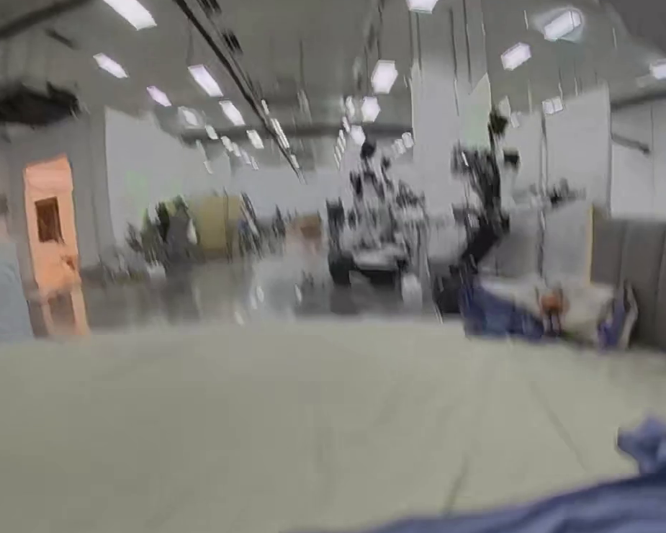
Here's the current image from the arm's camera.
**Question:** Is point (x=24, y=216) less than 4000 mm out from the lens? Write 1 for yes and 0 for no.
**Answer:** 0

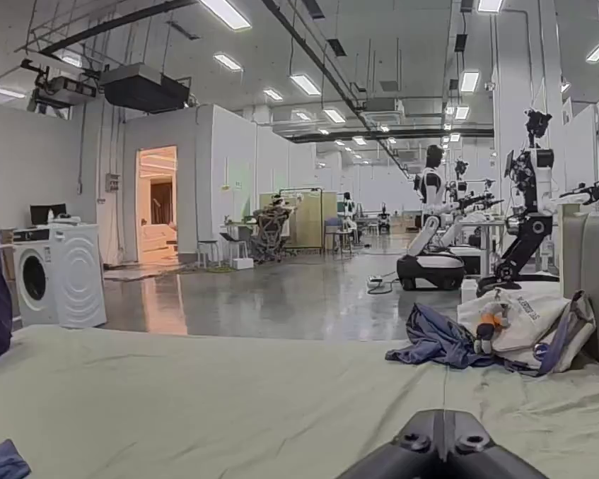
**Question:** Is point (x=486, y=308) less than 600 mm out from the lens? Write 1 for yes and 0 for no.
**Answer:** 0

